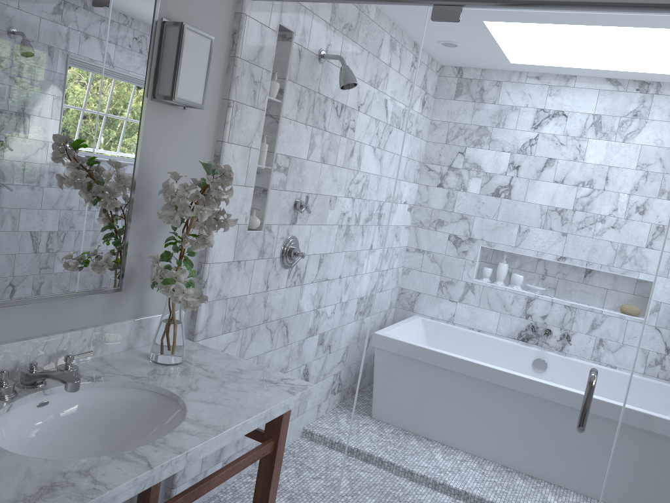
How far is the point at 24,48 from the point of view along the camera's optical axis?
1484mm

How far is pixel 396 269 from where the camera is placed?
613 centimetres

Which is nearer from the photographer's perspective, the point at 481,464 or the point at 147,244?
the point at 147,244

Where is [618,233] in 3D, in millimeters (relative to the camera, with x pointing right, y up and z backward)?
(2780, 176, -5686)

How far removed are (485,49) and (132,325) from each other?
5599 millimetres

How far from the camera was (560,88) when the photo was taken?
6439 mm

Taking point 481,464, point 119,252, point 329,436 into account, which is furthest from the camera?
point 329,436

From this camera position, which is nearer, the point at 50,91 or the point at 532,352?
the point at 50,91

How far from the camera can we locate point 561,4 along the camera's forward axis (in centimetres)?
172

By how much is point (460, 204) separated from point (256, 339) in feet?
9.10

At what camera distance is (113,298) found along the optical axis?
6.45 feet

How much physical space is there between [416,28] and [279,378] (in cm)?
547

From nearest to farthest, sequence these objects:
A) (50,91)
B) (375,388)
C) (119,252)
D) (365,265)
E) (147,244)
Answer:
(50,91) → (119,252) → (147,244) → (375,388) → (365,265)

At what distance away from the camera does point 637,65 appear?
6.10m

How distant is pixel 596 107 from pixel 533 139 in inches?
29.0

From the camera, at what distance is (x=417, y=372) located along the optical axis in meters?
5.00

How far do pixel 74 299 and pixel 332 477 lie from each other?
10.3 ft

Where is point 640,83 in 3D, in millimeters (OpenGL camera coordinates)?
(3261, 1789, -6187)

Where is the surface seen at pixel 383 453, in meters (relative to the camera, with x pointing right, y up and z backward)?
(0.38, -1.58, -4.55)

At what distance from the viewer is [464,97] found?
6.78m

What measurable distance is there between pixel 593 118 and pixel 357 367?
3.65m

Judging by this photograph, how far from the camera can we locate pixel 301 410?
4969 millimetres
